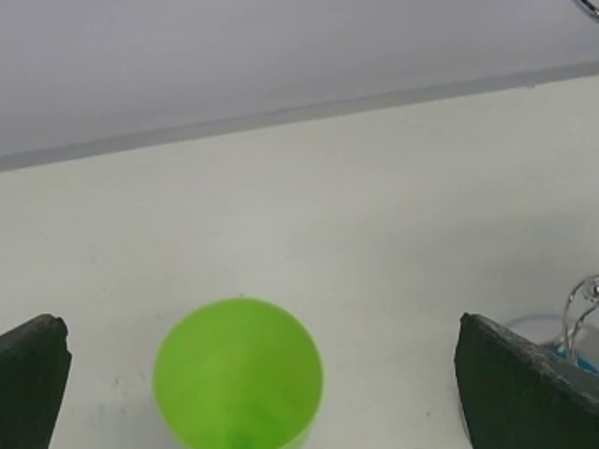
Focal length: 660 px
For this image, determine the depth of pixel x=501, y=399.
approximately 121 mm
Depth to pixel x=107, y=296, please.
approximately 518 mm
Tell me the distance from the camera to pixel x=352, y=144.
approximately 633 mm
Pixel x=164, y=229 — depth?
approximately 560 mm
Seen from the camera, which is farther off, pixel x=119, y=156 or pixel x=90, y=287?
pixel x=119, y=156
